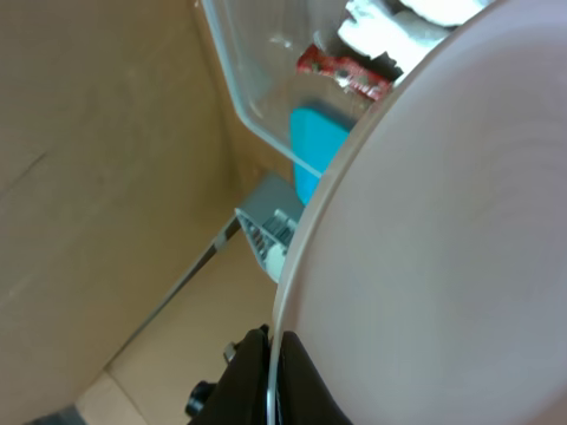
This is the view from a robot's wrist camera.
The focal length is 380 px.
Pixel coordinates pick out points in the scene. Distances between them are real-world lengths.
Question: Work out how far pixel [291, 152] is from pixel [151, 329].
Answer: 37.6 inches

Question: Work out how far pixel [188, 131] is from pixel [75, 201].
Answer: 8.7 inches

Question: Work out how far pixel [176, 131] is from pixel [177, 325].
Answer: 28.1 inches

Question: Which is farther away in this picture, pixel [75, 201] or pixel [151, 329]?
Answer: Pixel [151, 329]

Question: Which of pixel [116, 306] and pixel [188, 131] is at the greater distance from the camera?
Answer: Pixel [116, 306]

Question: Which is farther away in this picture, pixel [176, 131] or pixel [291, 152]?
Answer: Pixel [176, 131]

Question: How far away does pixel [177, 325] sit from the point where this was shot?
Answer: 45.1 inches

